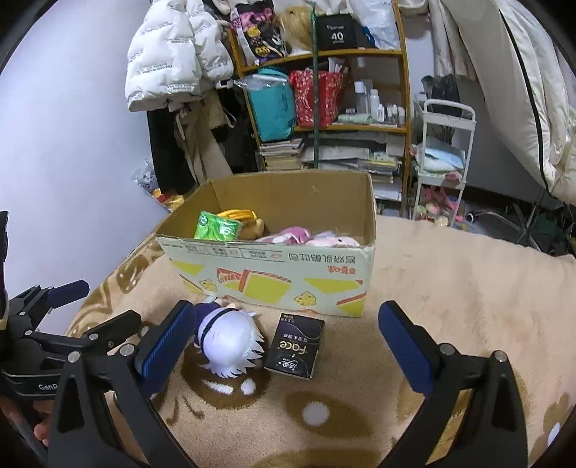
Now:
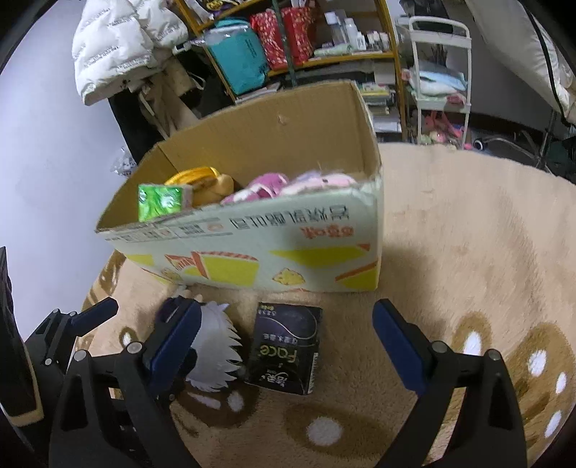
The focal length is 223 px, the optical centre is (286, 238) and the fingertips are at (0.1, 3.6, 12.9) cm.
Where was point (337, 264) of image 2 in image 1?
[340, 292]
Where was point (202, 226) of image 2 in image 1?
[267, 254]
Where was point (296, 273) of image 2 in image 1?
[312, 296]
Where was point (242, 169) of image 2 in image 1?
[274, 218]
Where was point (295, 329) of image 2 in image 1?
[306, 332]
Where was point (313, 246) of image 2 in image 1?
[330, 277]
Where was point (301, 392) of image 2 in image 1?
[306, 375]
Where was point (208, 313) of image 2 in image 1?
[241, 316]
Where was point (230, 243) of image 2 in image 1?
[279, 268]
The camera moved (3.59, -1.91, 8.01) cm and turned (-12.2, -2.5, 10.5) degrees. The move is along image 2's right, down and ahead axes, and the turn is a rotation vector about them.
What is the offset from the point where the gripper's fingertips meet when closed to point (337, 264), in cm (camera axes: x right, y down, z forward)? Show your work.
Same point in image 1: (340, 292)
Lens distortion: small
Corrected for the turn = (340, 292) rotated by (12.2, 2.5, -10.5) degrees = (354, 233)
Disparity in y = 233 − 264 = -31 px
Pixels from centre = 233 − 238 = -5 px
Depth = (focal length × move down − pixels from centre × move ahead) / disparity = (223 × (-1.91) − (-5) × 8.01) / (-31) = (-425.93 − (-40.05)) / (-31) = -385.88 / (-31) = 12.4 cm
Right of the camera = (x − centre x) × depth / focal length = (337 − 286) × 12.4 / 223 = 2.8 cm
Down from the camera = (y − centre y) × depth / focal length = (264 − 238) × 12.4 / 223 = 1.4 cm
From the fingertips = (right, down, depth) − fingertips = (2.8, 1.4, 12.4) − (0.1, 3.6, 12.9) = (2.7, -2.2, -0.5) cm
Between the fingers? no
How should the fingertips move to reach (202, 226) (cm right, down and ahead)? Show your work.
Same point in image 1: (267, 254)
Lens distortion: small
Corrected for the turn = (267, 254) rotated by (12.2, 2.5, -10.5) degrees = (276, 209)
Disparity in x = 276 − 202 = 74 px
Pixels from centre = 276 − 286 = -10 px
Depth = (focal length × move right − pixels from centre × move ahead) / disparity = (223 × 3.59 − (-10) × 8.01) / 74 = (800.57 − (-80.1)) / 74 = 880.67 / 74 = 11.9 cm
Right of the camera ≈ -4.7 cm
Down from the camera ≈ -0.7 cm
From the fingertips = (right, down, depth) − fingertips = (-4.7, -0.7, 11.9) − (0.1, 3.6, 12.9) = (-4.8, -4.3, -1.0) cm
Between the fingers? no
